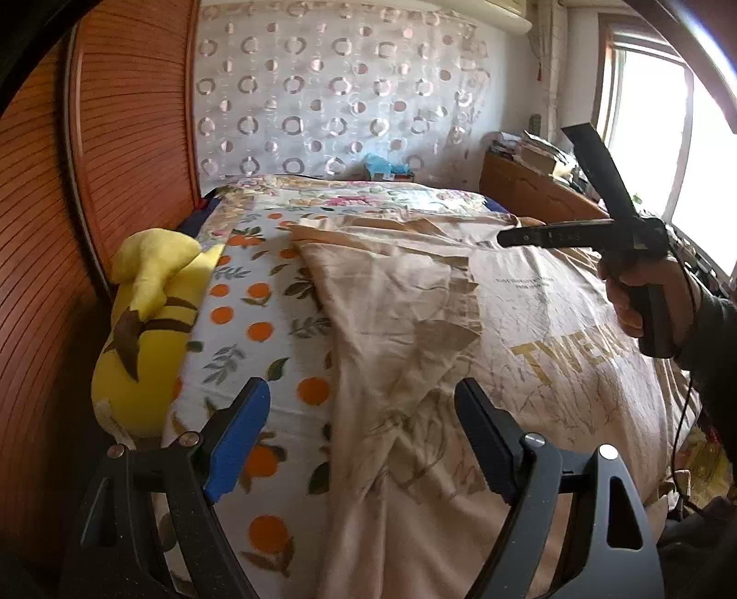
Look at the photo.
The picture puts pixel (328, 436) at a depth of 14 cm.
When pixel (500, 150) and pixel (405, 76) are compared by camera distance, the farther is pixel (500, 150).
Seen from the camera, pixel (414, 267) lies at a depth of 25 cm.
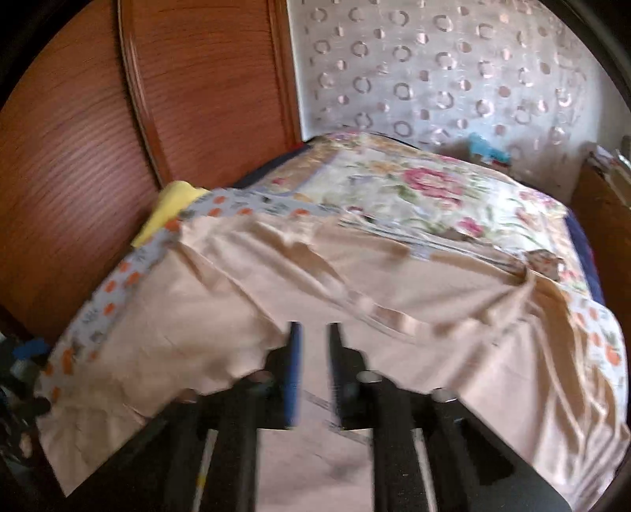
The picture puts pixel (265, 69) at a depth of 76 cm.
When pixel (320, 149) and pixel (495, 141) are compared by camera distance, the farther is pixel (495, 141).
Seen from the camera, pixel (365, 110) lies at a depth of 153 cm.
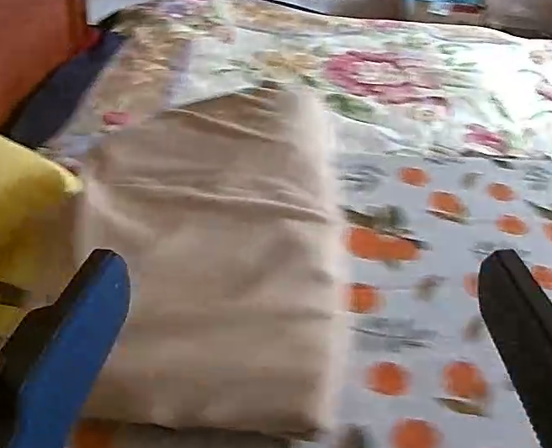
The picture puts pixel (232, 277) at a depth of 22 cm.
When pixel (271, 393) and pixel (135, 38) are compared by camera distance, the farther is pixel (135, 38).
Seen from the camera, pixel (119, 61) lies at a depth of 89 cm.
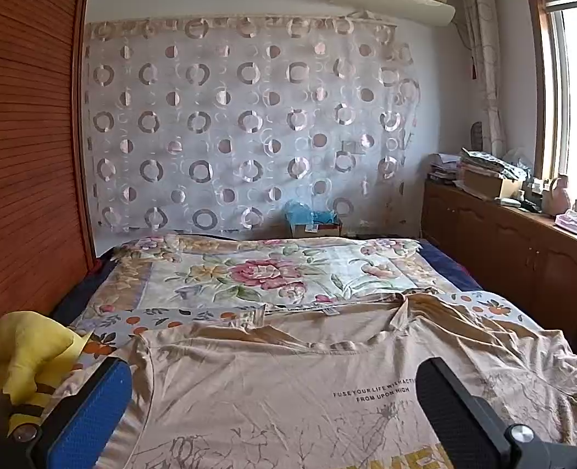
The picture puts pixel (395, 370) at a depth of 32 cm.
When pixel (275, 327) and pixel (126, 435) are compared by camera distance, the farther is pixel (275, 327).
Seen from the camera, pixel (222, 116) lies at a depth of 189 cm.
